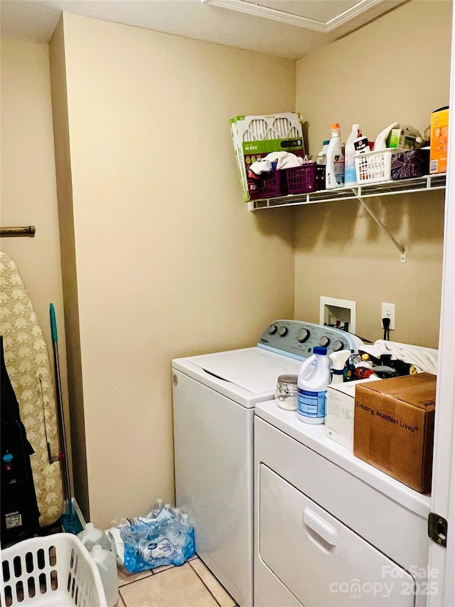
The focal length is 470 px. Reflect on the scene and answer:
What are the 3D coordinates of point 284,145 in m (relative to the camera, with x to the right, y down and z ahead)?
(0.27, -0.75, 2.25)

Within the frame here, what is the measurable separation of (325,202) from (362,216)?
26cm

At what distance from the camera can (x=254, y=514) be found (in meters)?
1.67

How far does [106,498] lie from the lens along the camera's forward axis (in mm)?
2137

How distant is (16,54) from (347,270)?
175 centimetres

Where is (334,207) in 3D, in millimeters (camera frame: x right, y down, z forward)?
(503, -451, 2225)

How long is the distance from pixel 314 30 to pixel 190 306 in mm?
1327

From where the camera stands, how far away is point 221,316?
2320 mm

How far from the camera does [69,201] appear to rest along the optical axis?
6.56ft

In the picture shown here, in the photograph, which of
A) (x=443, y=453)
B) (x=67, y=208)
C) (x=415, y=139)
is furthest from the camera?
(x=67, y=208)

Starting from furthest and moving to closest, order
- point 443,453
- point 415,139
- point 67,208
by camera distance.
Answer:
point 67,208
point 415,139
point 443,453

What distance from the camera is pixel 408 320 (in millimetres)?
1876

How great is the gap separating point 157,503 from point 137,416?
455 mm

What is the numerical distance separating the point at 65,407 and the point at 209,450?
0.84m

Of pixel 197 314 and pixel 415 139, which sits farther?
pixel 197 314

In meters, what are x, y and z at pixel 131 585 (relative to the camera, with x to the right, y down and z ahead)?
(-0.40, 1.16, 1.95)

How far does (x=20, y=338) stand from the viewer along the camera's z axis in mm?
2084

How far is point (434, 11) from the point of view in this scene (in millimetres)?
1694

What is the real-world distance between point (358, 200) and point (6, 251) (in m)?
1.59

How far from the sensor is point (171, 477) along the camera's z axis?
7.55 feet

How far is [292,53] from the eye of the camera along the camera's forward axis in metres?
2.31

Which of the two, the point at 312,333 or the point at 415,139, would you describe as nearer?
the point at 415,139

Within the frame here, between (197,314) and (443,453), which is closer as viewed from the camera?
(443,453)
